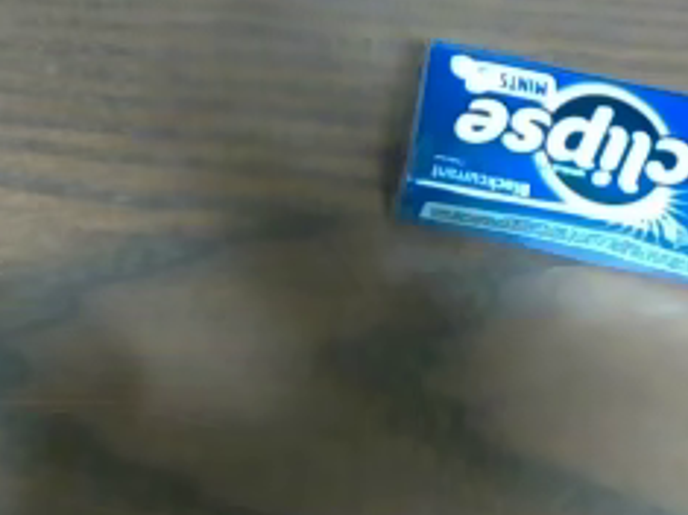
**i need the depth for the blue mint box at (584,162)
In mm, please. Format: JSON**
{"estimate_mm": 198}

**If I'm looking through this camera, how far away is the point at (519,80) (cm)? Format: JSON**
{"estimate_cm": 20.3}

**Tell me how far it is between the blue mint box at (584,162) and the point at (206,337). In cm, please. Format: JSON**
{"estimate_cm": 8.7}

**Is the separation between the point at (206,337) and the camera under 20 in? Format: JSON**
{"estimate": true}

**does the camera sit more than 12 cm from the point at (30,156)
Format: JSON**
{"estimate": true}

